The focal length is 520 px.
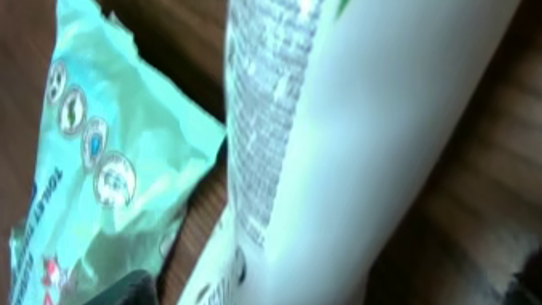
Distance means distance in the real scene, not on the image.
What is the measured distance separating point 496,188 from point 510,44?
0.088 feet

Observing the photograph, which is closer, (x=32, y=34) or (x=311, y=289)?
(x=311, y=289)

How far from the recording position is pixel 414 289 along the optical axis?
0.11 m

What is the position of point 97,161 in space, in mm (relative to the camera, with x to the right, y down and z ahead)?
(-46, 2, 147)

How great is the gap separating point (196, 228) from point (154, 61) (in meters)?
0.05

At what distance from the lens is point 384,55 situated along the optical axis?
0.203ft

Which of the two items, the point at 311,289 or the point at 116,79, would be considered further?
the point at 116,79

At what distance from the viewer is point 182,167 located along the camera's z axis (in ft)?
0.43

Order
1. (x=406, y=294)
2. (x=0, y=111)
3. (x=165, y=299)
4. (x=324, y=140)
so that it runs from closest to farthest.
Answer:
(x=324, y=140) < (x=406, y=294) < (x=165, y=299) < (x=0, y=111)

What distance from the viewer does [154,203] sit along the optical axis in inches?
5.52

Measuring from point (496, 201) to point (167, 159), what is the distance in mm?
78

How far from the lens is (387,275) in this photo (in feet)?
0.38

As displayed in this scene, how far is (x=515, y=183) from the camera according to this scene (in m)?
0.09

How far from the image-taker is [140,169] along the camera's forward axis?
5.41 inches

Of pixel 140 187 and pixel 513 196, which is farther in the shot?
pixel 140 187

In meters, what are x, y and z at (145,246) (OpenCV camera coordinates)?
(-0.036, 0.027, 0.159)

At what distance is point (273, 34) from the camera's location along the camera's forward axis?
6.9 cm

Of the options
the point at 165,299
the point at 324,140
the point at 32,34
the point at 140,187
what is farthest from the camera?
the point at 32,34

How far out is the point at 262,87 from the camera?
0.242 ft

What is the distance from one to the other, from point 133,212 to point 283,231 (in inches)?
2.89

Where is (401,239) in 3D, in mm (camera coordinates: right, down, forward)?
(28, 19, 112)

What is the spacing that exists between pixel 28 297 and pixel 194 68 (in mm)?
94

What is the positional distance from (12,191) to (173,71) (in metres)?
0.16
